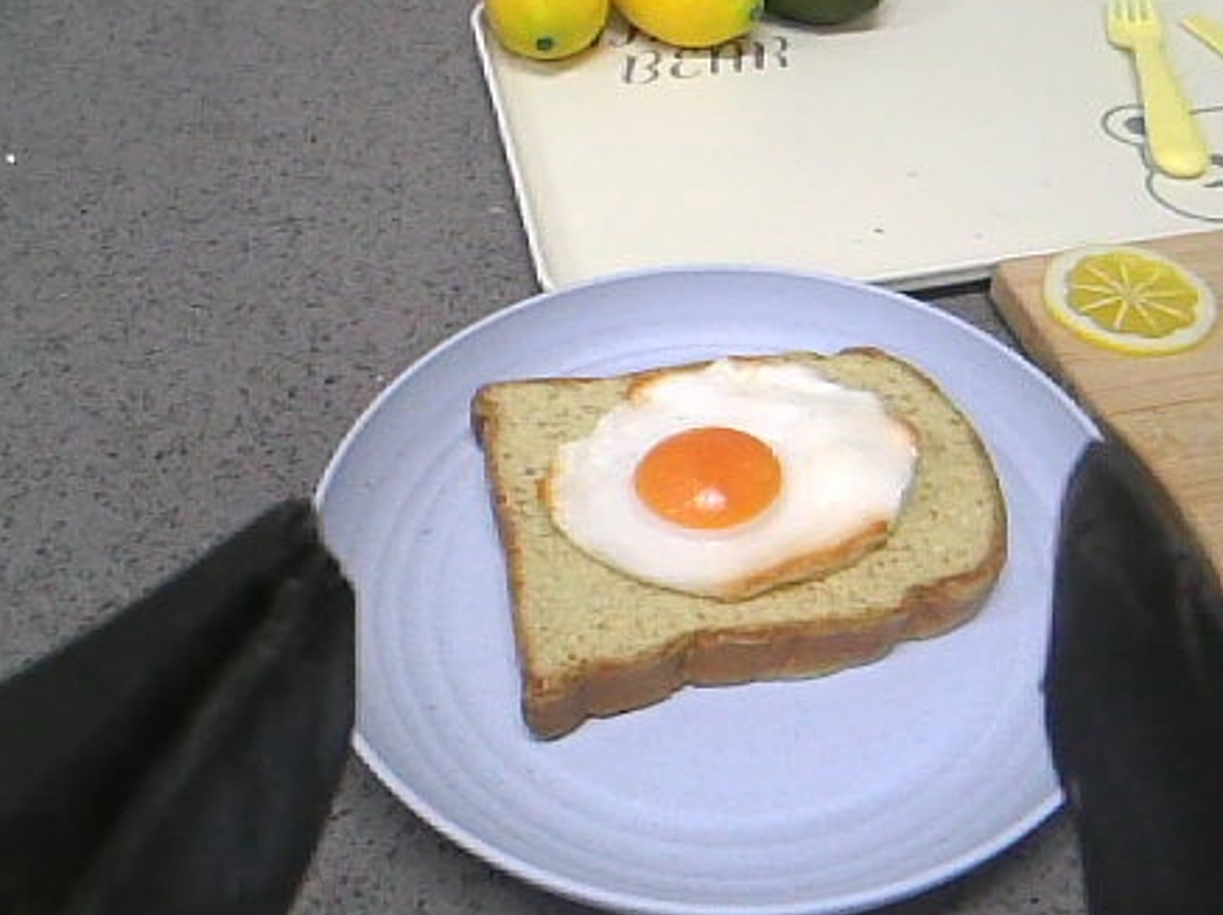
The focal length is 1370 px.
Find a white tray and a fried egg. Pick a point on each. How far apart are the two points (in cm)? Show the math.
White tray: at (936, 141), depth ≈ 57.9 cm
Fried egg: at (737, 479), depth ≈ 37.1 cm
Difference in the image plane ≈ 14.4 cm
Depth difference = 57.9 - 37.1 = 20.8 cm
Distance = √(difference in the image plane² + depth difference²) = √(14.4² + 20.8²) = 25.3 cm
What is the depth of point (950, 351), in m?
0.43
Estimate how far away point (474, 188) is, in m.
0.55
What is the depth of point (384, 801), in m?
0.34
